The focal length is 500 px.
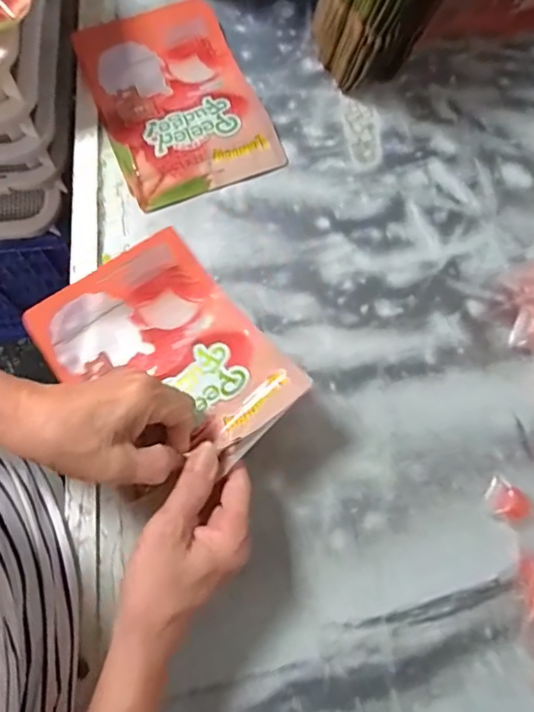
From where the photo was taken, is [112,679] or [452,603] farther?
[452,603]

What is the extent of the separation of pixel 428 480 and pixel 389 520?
0.044m

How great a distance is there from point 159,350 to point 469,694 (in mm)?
321

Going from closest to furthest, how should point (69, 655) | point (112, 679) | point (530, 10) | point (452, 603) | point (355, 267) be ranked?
point (112, 679)
point (69, 655)
point (452, 603)
point (355, 267)
point (530, 10)

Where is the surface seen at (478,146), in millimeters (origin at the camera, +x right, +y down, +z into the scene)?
(213, -216, 509)

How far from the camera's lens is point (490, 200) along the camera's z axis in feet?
1.627

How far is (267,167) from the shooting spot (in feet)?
1.569

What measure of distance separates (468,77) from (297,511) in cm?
47.2

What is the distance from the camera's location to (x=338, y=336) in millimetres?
449

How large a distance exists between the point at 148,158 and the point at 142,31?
0.171 metres

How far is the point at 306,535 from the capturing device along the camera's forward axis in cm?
41.3

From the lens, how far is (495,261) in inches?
18.86

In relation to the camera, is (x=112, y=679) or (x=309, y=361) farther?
(x=309, y=361)

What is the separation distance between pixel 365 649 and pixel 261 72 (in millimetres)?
526

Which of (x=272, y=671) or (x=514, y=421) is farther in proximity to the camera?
(x=514, y=421)

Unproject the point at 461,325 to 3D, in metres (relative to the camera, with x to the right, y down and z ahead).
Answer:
(0.166, -0.032, 0.462)

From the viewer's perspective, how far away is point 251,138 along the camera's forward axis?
474 mm

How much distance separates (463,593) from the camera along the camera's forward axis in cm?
41.8

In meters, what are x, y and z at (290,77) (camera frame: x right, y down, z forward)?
(0.027, -0.306, 0.512)

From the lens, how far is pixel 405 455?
0.435 m

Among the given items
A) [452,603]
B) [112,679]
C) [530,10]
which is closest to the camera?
[112,679]

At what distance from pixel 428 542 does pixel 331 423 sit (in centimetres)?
10.7

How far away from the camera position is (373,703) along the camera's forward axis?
39.6cm
